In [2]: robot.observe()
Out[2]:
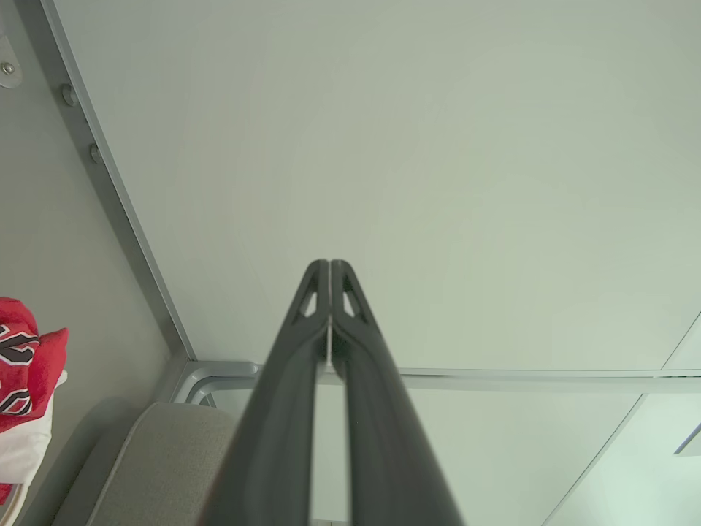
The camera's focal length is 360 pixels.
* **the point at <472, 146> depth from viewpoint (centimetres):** 55.9
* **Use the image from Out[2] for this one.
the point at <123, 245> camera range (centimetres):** 72.5
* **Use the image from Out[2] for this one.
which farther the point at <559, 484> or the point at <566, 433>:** point at <559, 484>
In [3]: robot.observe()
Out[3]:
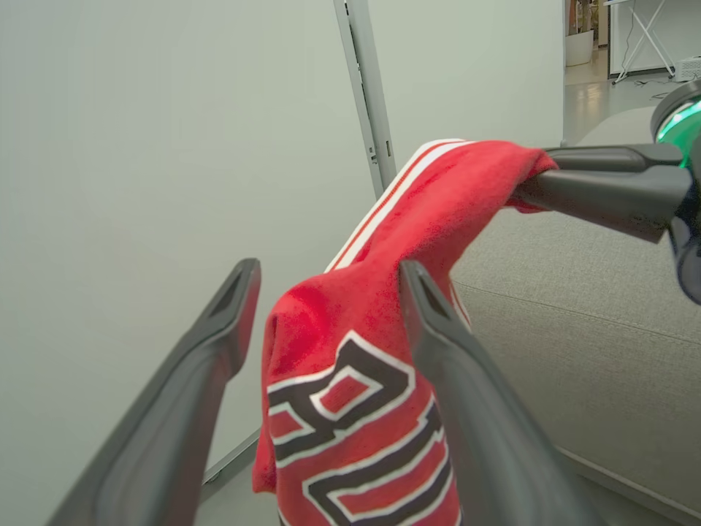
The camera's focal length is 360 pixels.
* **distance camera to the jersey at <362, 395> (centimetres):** 12.1
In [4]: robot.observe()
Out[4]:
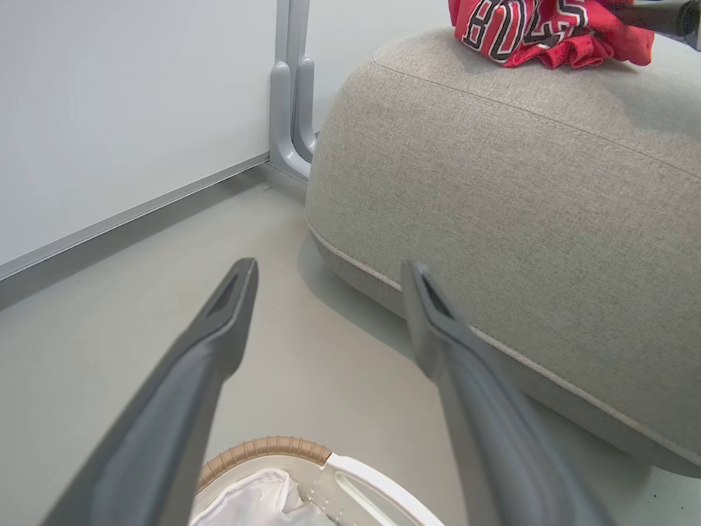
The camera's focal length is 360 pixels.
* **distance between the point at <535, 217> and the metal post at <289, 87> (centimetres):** 48.0
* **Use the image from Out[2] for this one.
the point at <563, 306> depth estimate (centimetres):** 75.1
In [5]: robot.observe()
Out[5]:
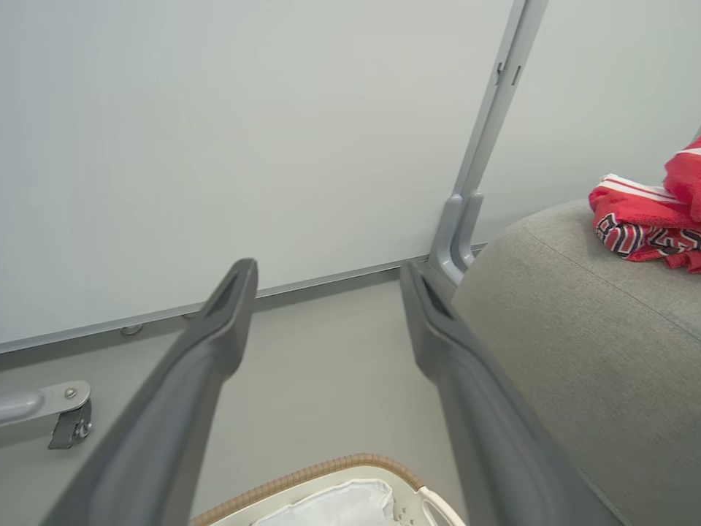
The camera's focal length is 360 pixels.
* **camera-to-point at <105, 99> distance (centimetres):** 38.3
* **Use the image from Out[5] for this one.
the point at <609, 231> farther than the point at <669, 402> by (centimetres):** 6.4
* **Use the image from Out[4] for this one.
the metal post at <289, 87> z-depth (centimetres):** 60.4
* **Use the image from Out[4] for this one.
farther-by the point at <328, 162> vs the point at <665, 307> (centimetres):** 10.8
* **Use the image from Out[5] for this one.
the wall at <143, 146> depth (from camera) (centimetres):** 43.5
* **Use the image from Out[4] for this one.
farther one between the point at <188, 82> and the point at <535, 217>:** point at <188, 82>
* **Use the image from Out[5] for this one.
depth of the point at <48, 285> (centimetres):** 47.2
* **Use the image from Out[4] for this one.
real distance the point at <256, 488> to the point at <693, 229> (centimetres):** 36.4
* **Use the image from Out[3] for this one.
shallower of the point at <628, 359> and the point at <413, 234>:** point at <413, 234>
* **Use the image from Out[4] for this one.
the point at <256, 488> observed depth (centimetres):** 24.5
